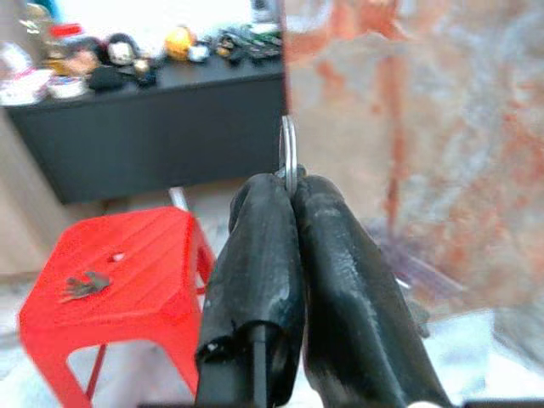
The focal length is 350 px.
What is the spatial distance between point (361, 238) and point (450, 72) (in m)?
0.417

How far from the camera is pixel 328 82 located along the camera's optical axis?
386 mm

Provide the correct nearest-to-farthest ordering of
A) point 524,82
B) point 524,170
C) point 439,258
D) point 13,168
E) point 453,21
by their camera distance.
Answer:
point 453,21
point 524,82
point 524,170
point 439,258
point 13,168

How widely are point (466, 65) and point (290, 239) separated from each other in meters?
0.434

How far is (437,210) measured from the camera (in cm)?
52.3

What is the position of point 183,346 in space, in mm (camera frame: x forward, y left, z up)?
(565, 146, -245)

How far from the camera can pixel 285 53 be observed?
364 millimetres

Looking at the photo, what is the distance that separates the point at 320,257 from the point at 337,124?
37.5 cm

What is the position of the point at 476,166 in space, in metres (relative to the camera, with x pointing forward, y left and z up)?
(0.487, -0.289, 0.044)

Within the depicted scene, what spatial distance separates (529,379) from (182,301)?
840 millimetres

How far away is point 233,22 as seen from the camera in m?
1.275

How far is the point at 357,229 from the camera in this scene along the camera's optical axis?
0.067 meters

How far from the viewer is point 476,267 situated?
2.021 feet

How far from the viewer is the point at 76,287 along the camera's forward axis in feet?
1.835

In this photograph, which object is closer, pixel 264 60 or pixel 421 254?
pixel 421 254

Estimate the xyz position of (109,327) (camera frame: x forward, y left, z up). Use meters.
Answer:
(0.517, 0.245, -0.196)

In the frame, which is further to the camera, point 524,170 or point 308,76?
point 524,170

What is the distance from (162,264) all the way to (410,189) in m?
0.415

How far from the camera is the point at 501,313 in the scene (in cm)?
95.1

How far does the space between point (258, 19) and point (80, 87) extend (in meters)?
0.651

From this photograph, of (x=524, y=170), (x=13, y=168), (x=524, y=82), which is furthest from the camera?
(x=13, y=168)

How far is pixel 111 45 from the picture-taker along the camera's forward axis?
3.820ft

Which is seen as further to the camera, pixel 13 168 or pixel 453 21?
pixel 13 168
